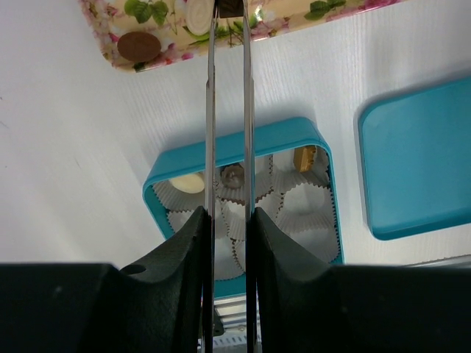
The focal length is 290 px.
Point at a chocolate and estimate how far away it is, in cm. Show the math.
Location: (140, 47)
Opposite edges: (117, 47), (160, 47)
Size in the image = 160 − 117 = 43 px
Actual size ≈ 3.7 cm
Depth = focal length × actual size ÷ size in the image = 290 × 3.7 ÷ 43 = 25.0 cm
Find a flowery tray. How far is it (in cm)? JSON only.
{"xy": [112, 18], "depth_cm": 24.9}
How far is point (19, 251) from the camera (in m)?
0.405
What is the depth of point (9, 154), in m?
0.324
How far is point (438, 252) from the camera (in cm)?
39.6
